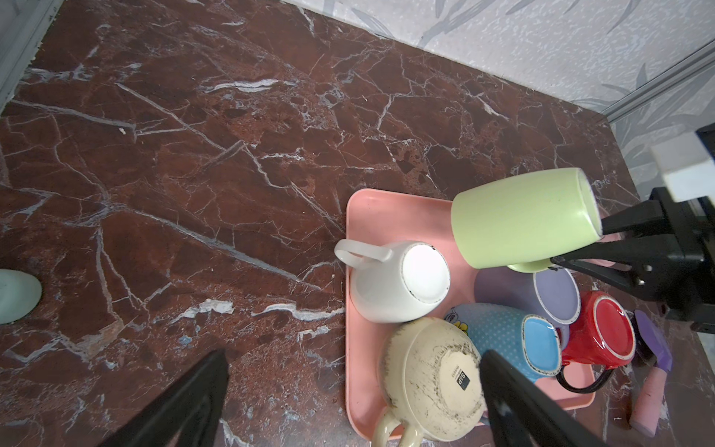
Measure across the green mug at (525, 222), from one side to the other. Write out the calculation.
Real size ≈ 10.2 cm
Opposite edges: (515, 176), (537, 271)
Size in pixels = √((537 - 515)² + (271 - 176)²) = 98 px
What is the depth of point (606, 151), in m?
0.625
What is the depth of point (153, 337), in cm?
23.4
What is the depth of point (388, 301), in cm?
23.3
